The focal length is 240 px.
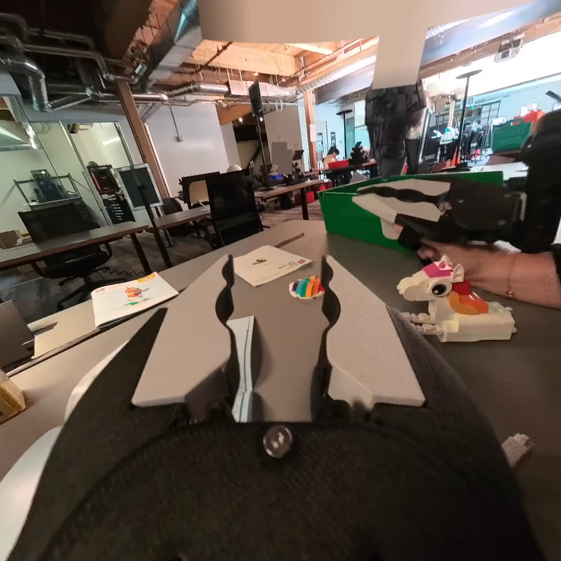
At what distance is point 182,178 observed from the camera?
2.333 metres

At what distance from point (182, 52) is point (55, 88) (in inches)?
87.97

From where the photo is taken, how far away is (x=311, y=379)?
0.694ft

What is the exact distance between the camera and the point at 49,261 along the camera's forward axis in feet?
7.331

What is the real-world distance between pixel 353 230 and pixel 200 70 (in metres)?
6.040

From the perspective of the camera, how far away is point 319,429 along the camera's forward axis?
5.2 cm

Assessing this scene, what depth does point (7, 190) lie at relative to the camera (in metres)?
4.145

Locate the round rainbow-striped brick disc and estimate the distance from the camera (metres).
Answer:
(306,287), 0.345 metres

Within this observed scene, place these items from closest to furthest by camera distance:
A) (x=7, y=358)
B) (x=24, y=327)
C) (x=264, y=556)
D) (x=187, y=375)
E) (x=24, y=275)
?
(x=264, y=556) → (x=187, y=375) → (x=7, y=358) → (x=24, y=327) → (x=24, y=275)

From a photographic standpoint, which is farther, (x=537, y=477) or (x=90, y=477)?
(x=537, y=477)

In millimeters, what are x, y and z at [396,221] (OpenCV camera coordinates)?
(134, -67, 270)

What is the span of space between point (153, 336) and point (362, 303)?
0.256 ft

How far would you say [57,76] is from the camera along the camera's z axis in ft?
12.191

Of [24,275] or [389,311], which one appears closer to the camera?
[389,311]

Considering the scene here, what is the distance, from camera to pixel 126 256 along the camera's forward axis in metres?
4.183

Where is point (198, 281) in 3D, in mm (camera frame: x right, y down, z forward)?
(-38, 0, 108)

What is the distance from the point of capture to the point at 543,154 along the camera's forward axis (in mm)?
174

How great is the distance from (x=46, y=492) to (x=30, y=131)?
654.0 cm
